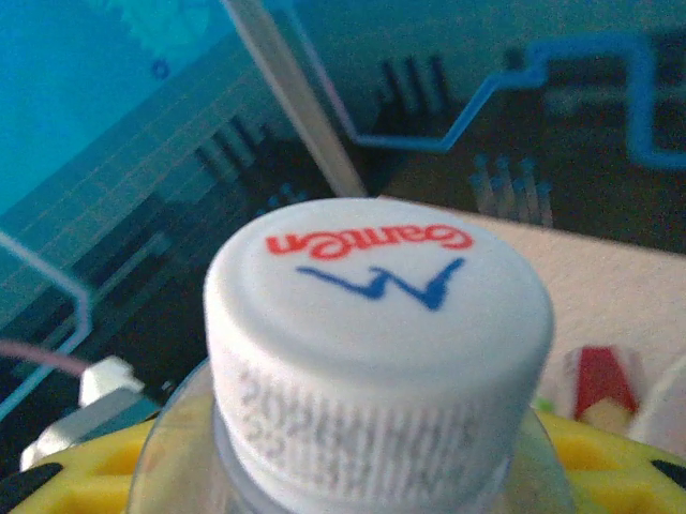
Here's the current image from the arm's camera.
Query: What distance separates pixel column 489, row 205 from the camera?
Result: 69.3 centimetres
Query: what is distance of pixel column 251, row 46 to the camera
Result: 71.8 centimetres
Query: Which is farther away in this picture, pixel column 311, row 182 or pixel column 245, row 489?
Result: pixel column 311, row 182
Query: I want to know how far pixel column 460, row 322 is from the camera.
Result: 5.4 centimetres
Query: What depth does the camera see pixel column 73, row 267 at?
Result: 62.7 centimetres
